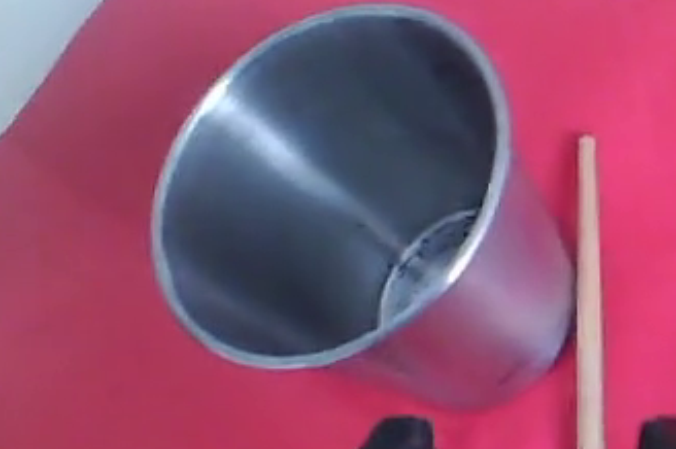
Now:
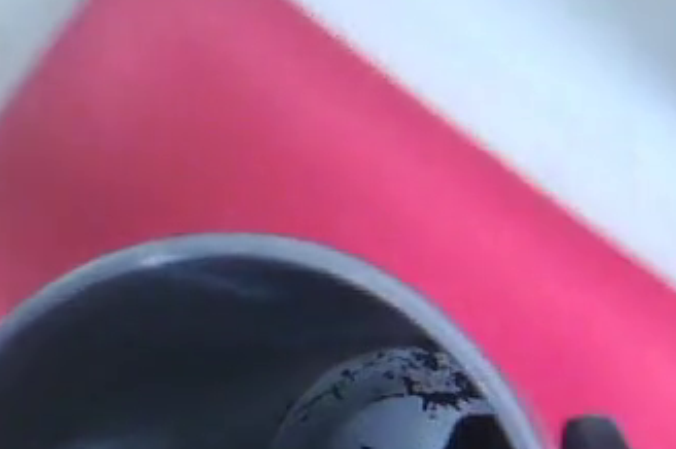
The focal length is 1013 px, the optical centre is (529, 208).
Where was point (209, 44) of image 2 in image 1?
out of view
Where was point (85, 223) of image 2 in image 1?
[238, 2]
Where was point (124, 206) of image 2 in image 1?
out of view
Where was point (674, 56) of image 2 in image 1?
out of view
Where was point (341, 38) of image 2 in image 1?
out of view
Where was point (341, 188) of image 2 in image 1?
out of view
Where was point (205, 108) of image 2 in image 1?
out of view
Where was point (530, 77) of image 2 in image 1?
out of view
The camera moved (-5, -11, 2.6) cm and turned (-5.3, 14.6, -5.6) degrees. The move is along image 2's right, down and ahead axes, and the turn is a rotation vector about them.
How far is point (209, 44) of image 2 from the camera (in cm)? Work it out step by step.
Match in image 1: out of view, so can't triangulate
Estimated depth ≈ 26.6 cm
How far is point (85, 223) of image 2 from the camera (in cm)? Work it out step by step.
Match in image 1: (238, 2)
Lens distortion: small
Corrected for the turn = (238, 2) rotated by (5.3, -14.6, 5.6) degrees = (-52, -174)
Shift in y = -174 − 223 = -397 px
Pixels from centre = -174 − 208 = -382 px
Depth = (focal length × move down − pixels from centre × move ahead) / shift = (1013 × (-11) − (-382) × 2.6) / (-397) = (-11143 − (-993.2)) / (-397) = -10149.8 / (-397) = 25.6 cm
